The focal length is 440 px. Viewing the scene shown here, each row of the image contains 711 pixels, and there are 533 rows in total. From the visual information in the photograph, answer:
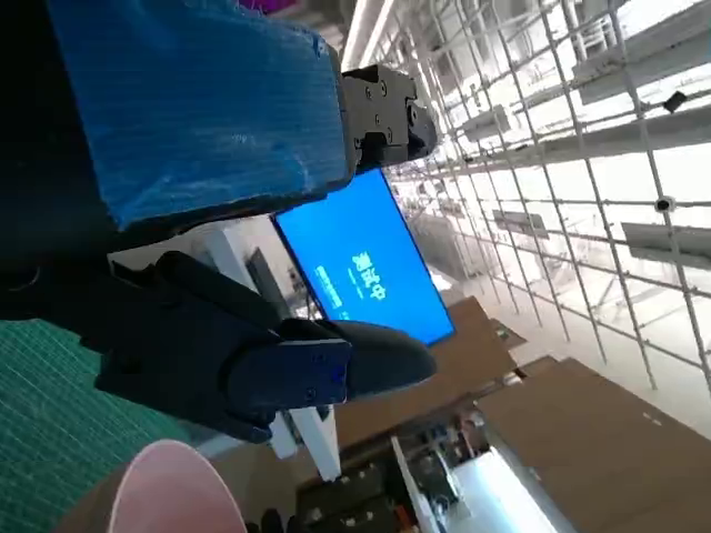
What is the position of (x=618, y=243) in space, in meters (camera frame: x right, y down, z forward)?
(2.068, -0.201, 3.384)

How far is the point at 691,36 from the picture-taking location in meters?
2.125

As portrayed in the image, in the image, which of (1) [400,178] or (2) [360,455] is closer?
(2) [360,455]

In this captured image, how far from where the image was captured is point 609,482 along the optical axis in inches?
89.91

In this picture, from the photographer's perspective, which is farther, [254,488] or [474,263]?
[474,263]

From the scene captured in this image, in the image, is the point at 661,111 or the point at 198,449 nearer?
the point at 198,449

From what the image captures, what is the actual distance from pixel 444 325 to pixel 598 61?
7.925 feet

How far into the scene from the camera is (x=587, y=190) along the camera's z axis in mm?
3502

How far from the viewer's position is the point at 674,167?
2600 millimetres

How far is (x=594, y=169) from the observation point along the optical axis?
331.1 cm

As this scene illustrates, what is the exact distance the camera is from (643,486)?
2.193 meters

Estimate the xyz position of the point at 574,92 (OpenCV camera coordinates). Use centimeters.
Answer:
(157.8, -126.4, 308.7)

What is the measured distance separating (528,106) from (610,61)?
975mm

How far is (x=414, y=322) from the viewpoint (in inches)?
53.42

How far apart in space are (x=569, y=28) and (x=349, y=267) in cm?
272.4

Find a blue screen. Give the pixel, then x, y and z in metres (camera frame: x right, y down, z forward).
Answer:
(362, 272), at (0.026, 0.010, 1.325)

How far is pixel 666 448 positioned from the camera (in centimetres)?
237.6

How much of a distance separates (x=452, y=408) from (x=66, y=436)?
375.0 cm
